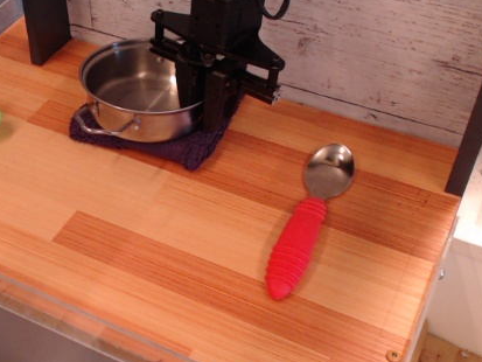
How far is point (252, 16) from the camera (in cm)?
46.0
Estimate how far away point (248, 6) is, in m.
0.449
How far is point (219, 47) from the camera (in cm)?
45.0
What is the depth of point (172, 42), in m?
0.490
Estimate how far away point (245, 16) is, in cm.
45.3
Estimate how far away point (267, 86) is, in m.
0.454
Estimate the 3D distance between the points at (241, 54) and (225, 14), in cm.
2.8
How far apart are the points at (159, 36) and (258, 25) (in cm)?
6.9
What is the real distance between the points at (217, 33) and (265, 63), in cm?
3.6
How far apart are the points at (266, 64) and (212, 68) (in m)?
0.045
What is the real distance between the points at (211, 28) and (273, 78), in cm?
5.0
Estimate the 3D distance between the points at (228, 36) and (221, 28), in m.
0.008
